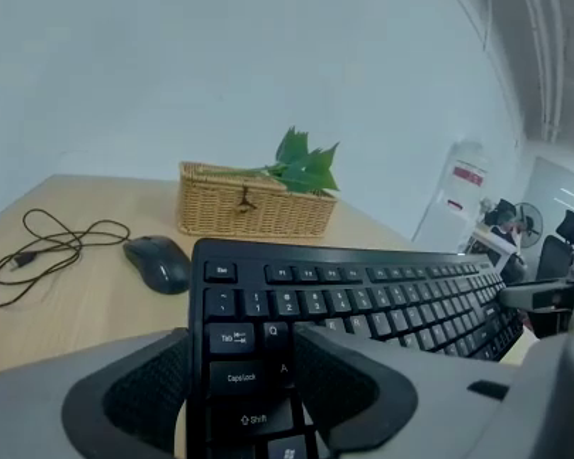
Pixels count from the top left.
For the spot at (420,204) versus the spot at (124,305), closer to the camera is the spot at (124,305).
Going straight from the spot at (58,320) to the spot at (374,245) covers twenty-three inches.
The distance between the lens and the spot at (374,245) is twenty-one inches.
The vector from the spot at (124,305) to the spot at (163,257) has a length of three inches.
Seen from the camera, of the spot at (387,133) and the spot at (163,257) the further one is the spot at (387,133).
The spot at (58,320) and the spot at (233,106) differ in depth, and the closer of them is the spot at (58,320).
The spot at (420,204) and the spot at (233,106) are forty-eight inches apart.
